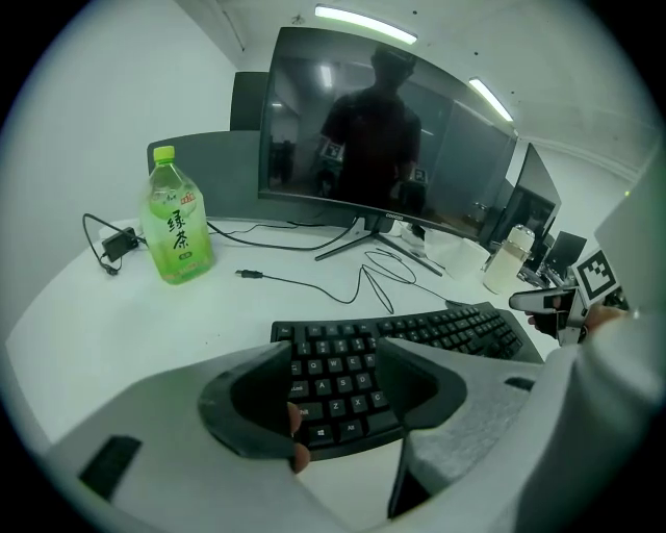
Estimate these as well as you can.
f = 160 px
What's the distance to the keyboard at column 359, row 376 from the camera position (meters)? 0.131
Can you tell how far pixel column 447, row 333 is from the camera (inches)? 7.3
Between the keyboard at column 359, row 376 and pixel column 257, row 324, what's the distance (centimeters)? 13.4
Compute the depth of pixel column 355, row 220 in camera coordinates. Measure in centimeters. 45.1
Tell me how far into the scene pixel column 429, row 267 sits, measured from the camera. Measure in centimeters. 38.3
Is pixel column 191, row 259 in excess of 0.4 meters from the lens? no
